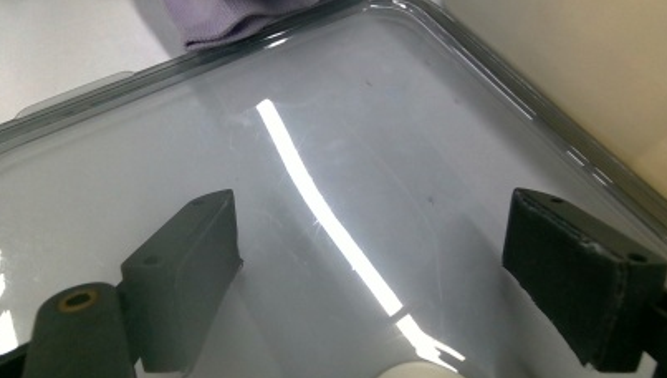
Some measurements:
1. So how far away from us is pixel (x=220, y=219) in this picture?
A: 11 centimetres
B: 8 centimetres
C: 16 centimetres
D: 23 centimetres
B
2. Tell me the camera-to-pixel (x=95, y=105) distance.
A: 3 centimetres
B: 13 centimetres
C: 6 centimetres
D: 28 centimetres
B
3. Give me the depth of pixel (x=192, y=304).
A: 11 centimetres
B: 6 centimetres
B
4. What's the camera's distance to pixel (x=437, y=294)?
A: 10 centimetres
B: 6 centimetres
A
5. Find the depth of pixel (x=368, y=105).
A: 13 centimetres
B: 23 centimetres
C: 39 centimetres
A
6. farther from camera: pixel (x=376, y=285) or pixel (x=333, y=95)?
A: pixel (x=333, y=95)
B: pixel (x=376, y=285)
A
